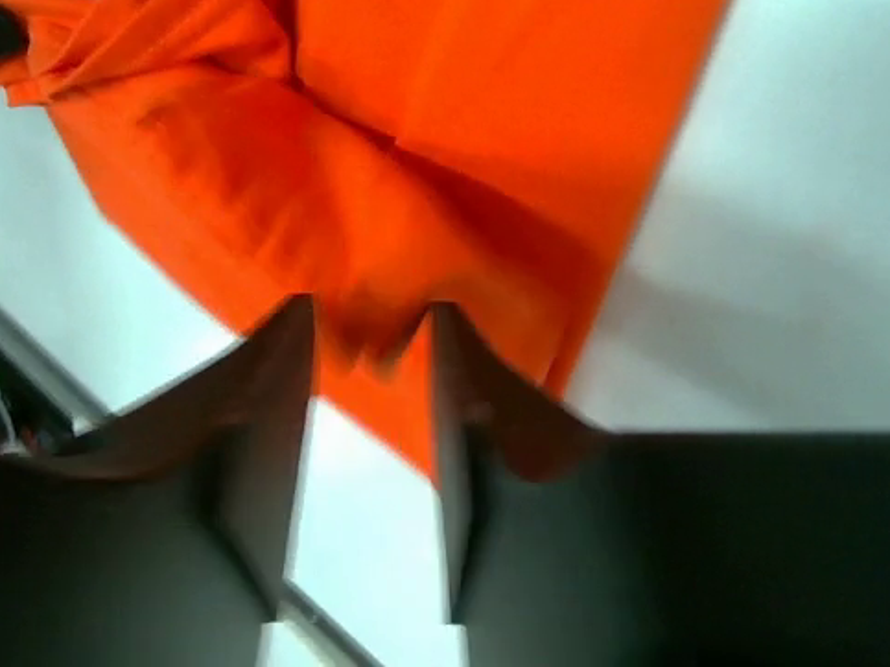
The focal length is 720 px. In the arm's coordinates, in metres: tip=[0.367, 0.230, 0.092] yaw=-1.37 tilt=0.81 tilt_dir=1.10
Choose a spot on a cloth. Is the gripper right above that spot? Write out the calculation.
Cloth: pixel (378, 69)
Where the gripper would land: (551, 212)
Error right in the picture: about -0.059 m
Error up in the picture: about 0.033 m
Picture right, in the arm's axes = (cos(yaw), sin(yaw)) = (cos(-1.37), sin(-1.37)) = (0.199, -0.980)
Picture up, in the arm's axes = (-sin(yaw), cos(yaw)) = (0.980, 0.199)
Move = error right * picture right + error up * picture up = -0.059 * (0.199, -0.980) + 0.033 * (0.980, 0.199) = (0.021, 0.064) m
New position = tip + move = (0.367, 0.230) + (0.021, 0.064) = (0.388, 0.294) m
Length of the move = sqrt(0.021^2 + 0.064^2) = 0.067 m
Lined up (within 0.02 m)? 0.067 >= 0.02, so no
